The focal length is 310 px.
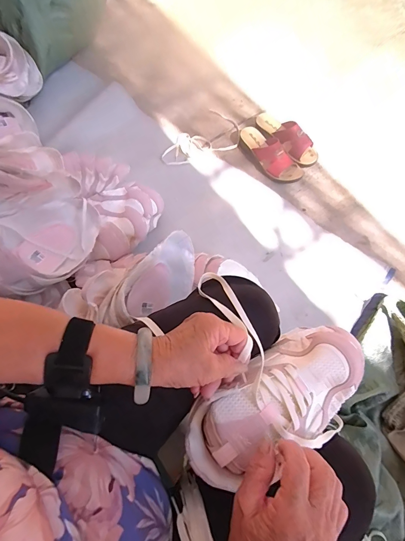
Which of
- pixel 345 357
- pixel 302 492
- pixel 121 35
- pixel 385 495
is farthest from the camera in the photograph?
pixel 121 35

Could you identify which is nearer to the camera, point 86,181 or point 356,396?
point 356,396

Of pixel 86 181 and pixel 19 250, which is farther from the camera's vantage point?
pixel 86 181

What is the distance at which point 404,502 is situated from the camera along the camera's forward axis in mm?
627

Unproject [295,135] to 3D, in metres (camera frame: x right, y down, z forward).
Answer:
(0.264, -0.384, 0.898)

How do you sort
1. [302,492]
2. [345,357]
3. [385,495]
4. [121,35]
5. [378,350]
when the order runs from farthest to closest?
[121,35] → [378,350] → [385,495] → [345,357] → [302,492]

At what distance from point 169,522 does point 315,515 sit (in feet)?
0.534

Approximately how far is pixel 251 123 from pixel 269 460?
3.112 ft

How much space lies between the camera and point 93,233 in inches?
25.57

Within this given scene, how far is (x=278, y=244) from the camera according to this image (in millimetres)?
840

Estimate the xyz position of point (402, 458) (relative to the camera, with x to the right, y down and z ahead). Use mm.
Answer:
(391, 367, 615)

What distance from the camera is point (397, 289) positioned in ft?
2.656

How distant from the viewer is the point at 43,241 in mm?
646

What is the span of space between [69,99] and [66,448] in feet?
3.582

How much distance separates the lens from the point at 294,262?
83.5cm

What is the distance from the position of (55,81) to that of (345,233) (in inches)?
39.93

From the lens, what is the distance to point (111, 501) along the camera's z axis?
26.9cm

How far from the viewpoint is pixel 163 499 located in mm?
330

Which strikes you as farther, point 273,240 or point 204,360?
point 273,240

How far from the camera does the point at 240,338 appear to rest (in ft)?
1.031

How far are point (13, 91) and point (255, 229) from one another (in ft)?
2.542

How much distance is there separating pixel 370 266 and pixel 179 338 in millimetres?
724

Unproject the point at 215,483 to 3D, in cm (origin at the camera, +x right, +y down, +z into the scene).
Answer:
(1.3, 21.8, 32.4)
